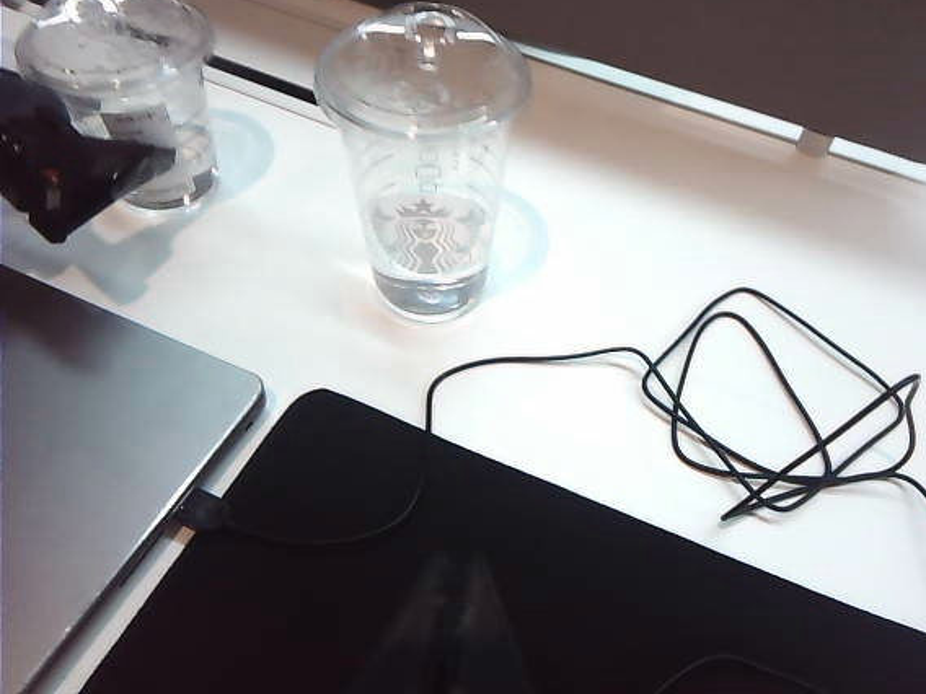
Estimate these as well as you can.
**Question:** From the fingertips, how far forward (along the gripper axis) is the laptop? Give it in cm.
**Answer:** 20.2 centimeters

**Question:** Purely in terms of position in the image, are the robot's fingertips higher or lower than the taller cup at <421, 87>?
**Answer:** lower

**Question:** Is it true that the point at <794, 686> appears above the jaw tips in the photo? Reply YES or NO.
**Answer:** NO

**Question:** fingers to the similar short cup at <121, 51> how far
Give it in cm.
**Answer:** 38.9 centimeters

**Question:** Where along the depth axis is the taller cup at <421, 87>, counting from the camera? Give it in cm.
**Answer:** 32.4 centimeters

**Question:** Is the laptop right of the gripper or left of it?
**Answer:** left

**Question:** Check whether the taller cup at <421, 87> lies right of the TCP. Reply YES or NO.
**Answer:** NO

